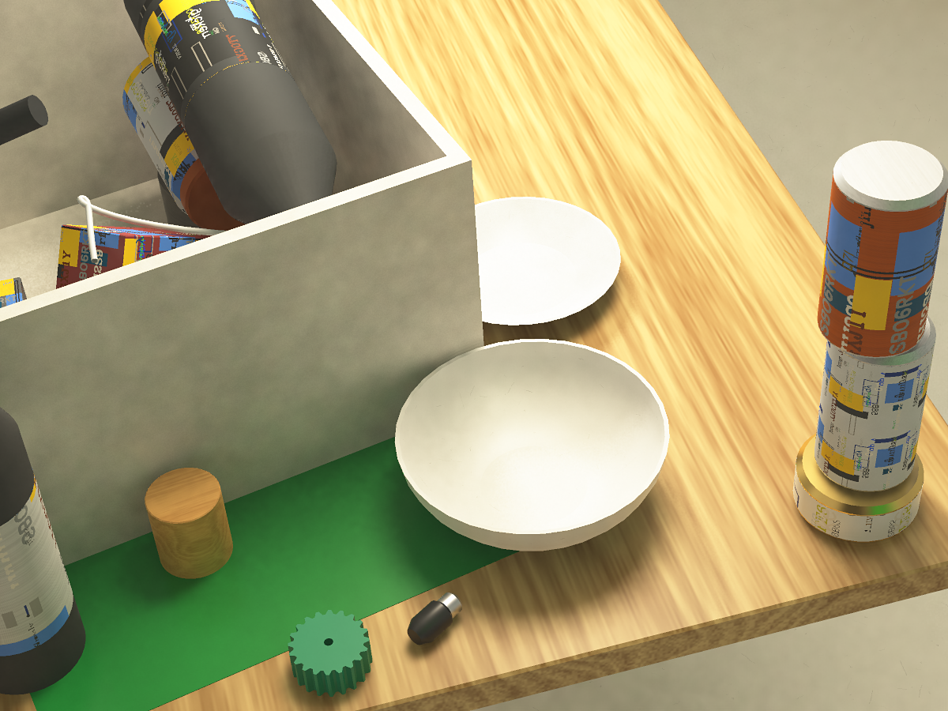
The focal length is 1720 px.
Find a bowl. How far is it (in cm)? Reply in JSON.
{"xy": [532, 443], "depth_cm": 123.3}
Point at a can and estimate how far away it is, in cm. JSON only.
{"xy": [881, 248], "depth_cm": 99.5}
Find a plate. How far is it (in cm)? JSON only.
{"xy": [541, 259], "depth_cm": 138.6}
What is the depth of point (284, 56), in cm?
140.9
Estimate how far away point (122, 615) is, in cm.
114.2
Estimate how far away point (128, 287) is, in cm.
105.9
